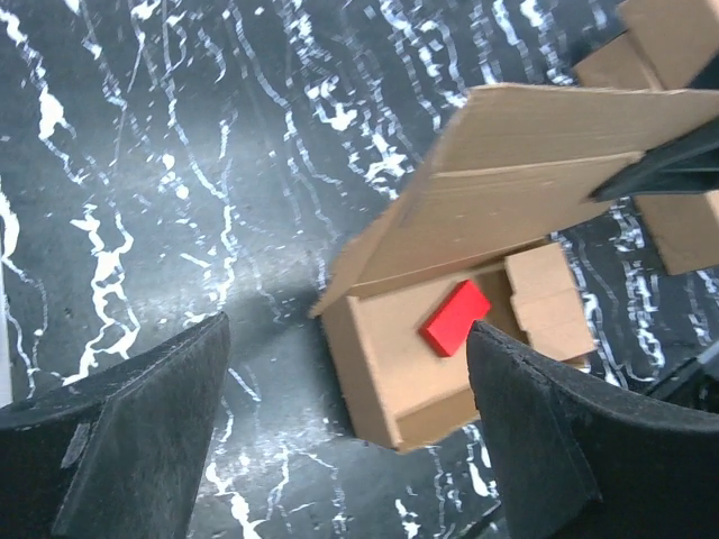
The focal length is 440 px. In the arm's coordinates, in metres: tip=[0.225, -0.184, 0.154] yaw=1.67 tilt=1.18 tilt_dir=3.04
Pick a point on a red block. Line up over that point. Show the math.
Red block: pixel (445, 330)
Where the gripper would land: (247, 356)
Gap right in the picture ≈ 0.138 m
Gap up in the picture ≈ 0.022 m
Picture right, in the arm's axes = (cos(yaw), sin(yaw)) = (cos(1.67), sin(1.67)) = (-0.099, 0.995)
Picture up, in the arm's axes = (-sin(yaw), cos(yaw)) = (-0.995, -0.099)
Move = gap right × picture right + gap up × picture up = 0.138 × (-0.099, 0.995) + 0.022 × (-0.995, -0.099) = (-0.036, 0.135) m
Target = tip + move = (0.225, -0.184) + (-0.036, 0.135) = (0.189, -0.049) m
Length of the move = √((-0.036)² + 0.135²) = 0.140 m
Lined up to begin with (within 0.02 m)? 0.140 ≥ 0.02, so no
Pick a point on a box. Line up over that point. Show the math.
Box: pixel (512, 168)
Where the gripper would land: (247, 356)
Gap right in the picture ≈ 0.086 m
Gap up in the picture ≈ 0.081 m
Picture right, in the arm's axes = (cos(yaw), sin(yaw)) = (cos(1.67), sin(1.67)) = (-0.099, 0.995)
Picture up, in the arm's axes = (-sin(yaw), cos(yaw)) = (-0.995, -0.099)
Move = gap right × picture right + gap up × picture up = 0.086 × (-0.099, 0.995) + 0.081 × (-0.995, -0.099) = (-0.089, 0.078) m
Target = tip + move = (0.225, -0.184) + (-0.089, 0.078) = (0.136, -0.106) m
Length of the move = √((-0.089)² + 0.078²) = 0.118 m
Lined up to begin with (within 0.02 m)? 0.118 ≥ 0.02, so no
